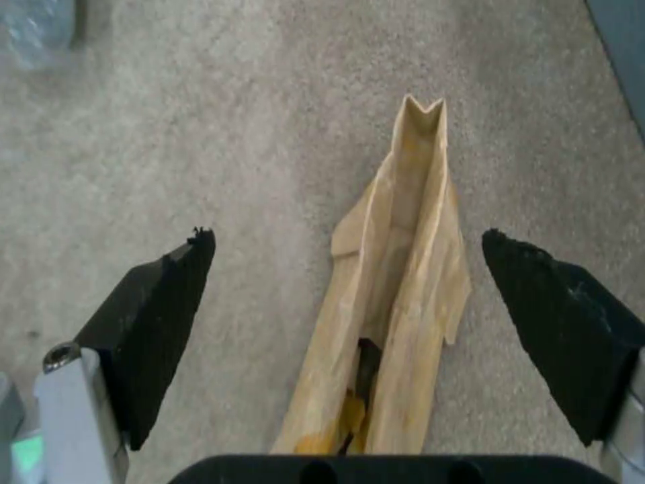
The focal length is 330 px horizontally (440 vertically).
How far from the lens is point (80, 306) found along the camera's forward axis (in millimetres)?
204

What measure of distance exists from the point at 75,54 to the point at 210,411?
22.3 cm

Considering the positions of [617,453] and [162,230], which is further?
[162,230]

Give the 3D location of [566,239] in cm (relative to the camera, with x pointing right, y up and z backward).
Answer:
(17.0, 0.2, -22.5)

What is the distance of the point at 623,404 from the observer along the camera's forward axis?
0.071 meters

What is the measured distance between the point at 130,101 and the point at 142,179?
0.050m

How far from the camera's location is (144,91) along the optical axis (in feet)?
0.785

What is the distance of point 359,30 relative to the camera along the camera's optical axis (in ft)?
0.846

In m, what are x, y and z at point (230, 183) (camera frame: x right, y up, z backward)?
(-0.064, 0.031, -0.226)

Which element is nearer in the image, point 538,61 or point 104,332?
point 104,332

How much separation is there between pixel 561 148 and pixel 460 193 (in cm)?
8.5

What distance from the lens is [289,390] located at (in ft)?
0.648

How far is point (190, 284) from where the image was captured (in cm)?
9.9

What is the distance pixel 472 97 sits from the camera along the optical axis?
0.248 metres

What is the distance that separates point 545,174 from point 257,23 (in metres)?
0.234

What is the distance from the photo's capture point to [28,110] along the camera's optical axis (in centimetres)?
23.3

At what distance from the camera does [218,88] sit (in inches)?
9.53

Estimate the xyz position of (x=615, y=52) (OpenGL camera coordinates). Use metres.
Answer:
(0.212, 0.103, -0.233)

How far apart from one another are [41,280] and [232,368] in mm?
131

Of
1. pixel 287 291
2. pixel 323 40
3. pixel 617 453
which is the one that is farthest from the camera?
pixel 323 40

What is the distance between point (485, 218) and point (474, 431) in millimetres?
105

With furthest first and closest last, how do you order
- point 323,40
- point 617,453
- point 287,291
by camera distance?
1. point 323,40
2. point 287,291
3. point 617,453
